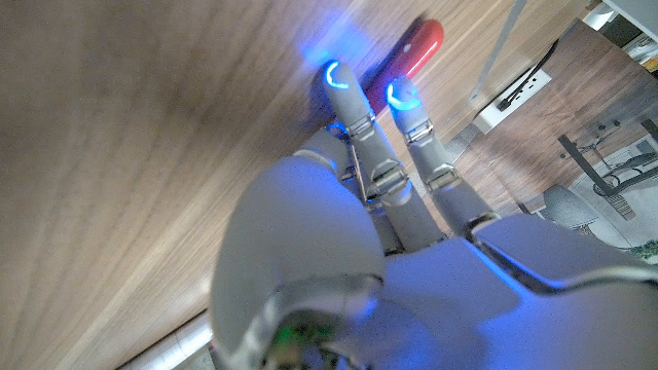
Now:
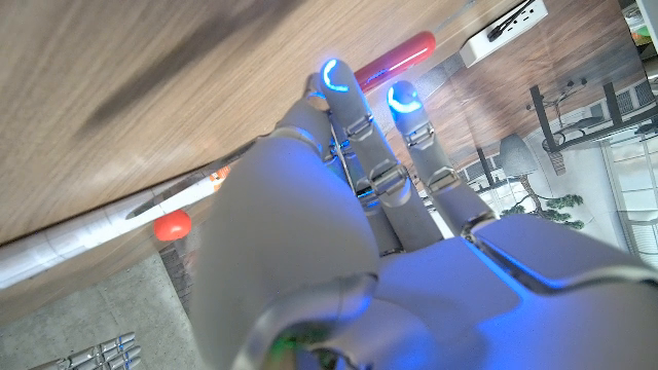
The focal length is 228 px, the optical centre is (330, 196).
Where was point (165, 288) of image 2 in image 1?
out of view
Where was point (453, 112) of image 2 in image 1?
[482, 174]
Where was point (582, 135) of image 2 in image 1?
[639, 173]
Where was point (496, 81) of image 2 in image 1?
[518, 138]
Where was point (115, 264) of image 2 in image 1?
out of view
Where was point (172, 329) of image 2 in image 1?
out of view
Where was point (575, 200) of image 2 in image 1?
out of view
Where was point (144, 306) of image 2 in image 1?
out of view
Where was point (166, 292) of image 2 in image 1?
out of view
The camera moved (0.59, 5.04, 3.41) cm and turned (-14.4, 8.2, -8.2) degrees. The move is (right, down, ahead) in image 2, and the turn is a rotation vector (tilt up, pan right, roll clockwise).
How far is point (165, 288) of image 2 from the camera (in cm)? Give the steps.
Same point in image 1: out of view, so can't triangulate
Depth by eye ≈ 97.0 cm
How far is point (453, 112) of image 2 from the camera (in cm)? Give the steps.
Same point in image 1: (482, 174)
Lens distortion: small, but non-square pixels can throw off triangulation
Depth by eye ≈ 66.5 cm
